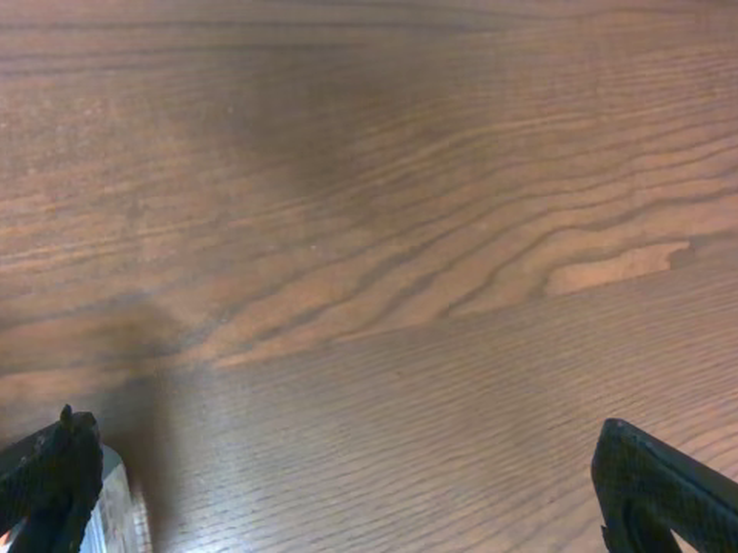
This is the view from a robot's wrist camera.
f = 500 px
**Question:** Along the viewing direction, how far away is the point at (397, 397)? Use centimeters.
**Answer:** about 31.2 centimeters

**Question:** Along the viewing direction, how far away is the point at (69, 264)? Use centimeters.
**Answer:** about 27.9 centimeters

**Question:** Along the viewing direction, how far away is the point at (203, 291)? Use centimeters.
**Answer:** about 29.4 centimeters

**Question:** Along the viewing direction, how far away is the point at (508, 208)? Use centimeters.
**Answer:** about 34.4 centimeters

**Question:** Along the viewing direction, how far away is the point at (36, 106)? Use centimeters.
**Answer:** about 28.4 centimeters

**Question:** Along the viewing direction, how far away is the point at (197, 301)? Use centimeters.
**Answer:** about 29.3 centimeters

